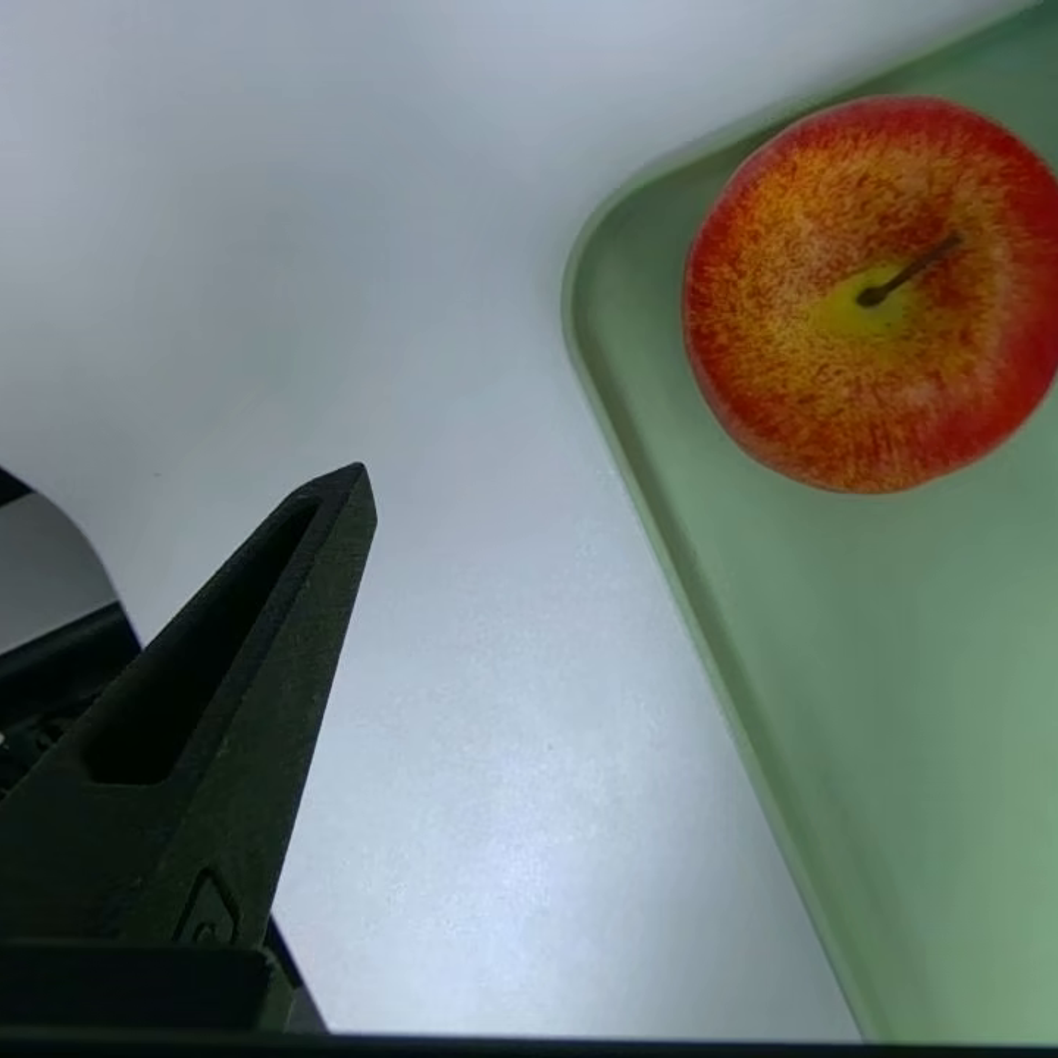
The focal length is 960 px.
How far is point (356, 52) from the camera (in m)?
0.238
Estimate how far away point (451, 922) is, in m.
0.258
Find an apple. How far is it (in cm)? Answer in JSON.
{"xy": [882, 274], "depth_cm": 17.3}
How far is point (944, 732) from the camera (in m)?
0.241
